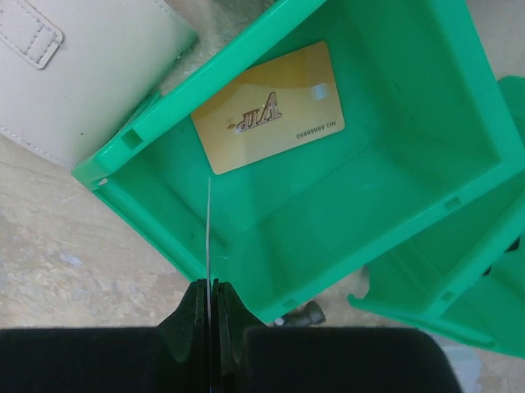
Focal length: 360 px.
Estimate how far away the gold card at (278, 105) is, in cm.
21.1
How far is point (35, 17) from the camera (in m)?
0.157
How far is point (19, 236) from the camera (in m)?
0.249
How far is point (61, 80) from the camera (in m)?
0.172
